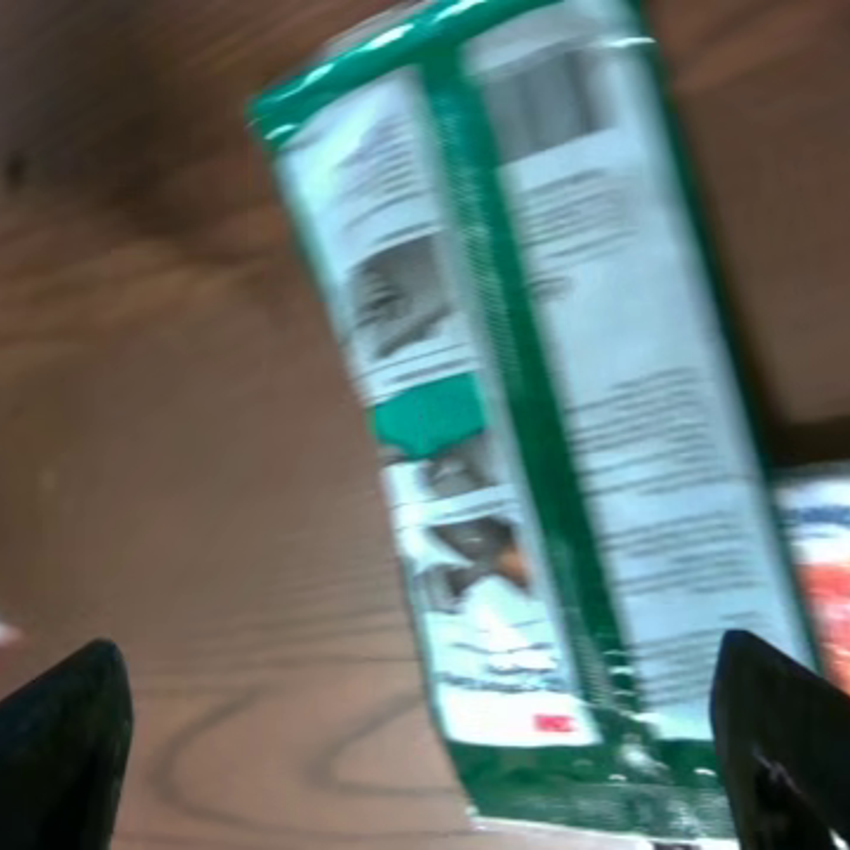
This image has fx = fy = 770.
Q: Tell me if the barcode at pixel (541, 95) would slide into a 0.01m opening without touching the sides.
[A] No
[B] Yes
A: A
Q: What's the distance from my viewpoint to the packet at pixel (473, 145)?
[A] 0.13m
[B] 0.25m
[C] 0.03m
[D] 0.07m
A: B
Q: Estimate depth: the barcode at pixel (541, 95).
[A] 0.24m
[B] 0.14m
A: A
